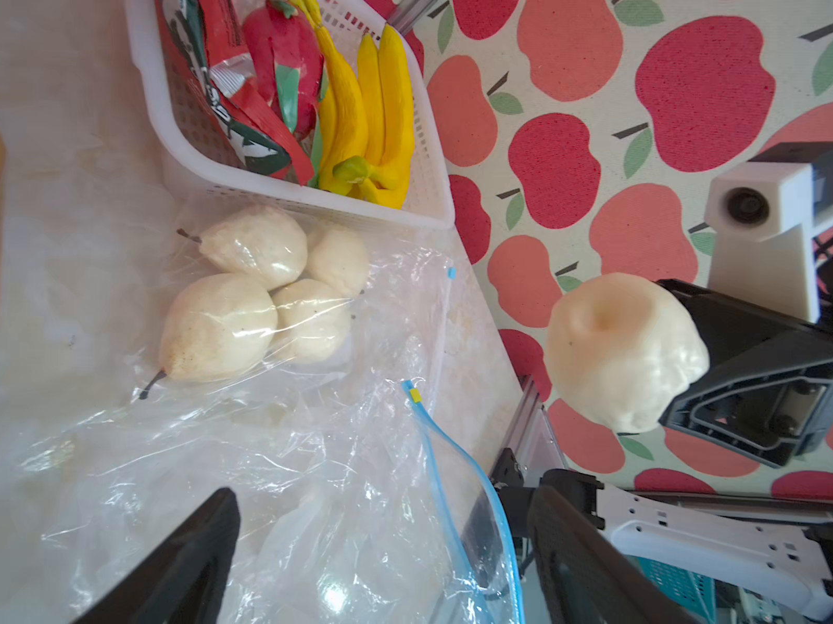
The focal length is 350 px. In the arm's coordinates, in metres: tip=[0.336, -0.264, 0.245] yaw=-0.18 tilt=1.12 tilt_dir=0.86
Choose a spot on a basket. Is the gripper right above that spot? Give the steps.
Basket: at (197, 157)
Spot straight below the gripper: (149, 486)
Error right in the image ~ -0.042 m (measured parallel to the ground, though from here the point appears right of the landing spot)
Error up in the image ~ 0.175 m
Image right, in the arm's axes = (cos(yaw), sin(yaw)) = (cos(-0.18), sin(-0.18)) = (0.984, -0.179)
Image up, in the arm's axes = (-sin(yaw), cos(yaw)) = (0.179, 0.984)
Move = error right * image right + error up * image up = -0.042 * (0.984, -0.179) + 0.175 * (0.179, 0.984) = (-0.010, 0.180) m
Target = tip + move = (0.336, -0.264) + (-0.010, 0.180) = (0.326, -0.084) m
Length of the move = sqrt((-0.010)**2 + 0.180**2) = 0.180 m
Lined up (within 0.02 m)? 0.180 >= 0.02, so no
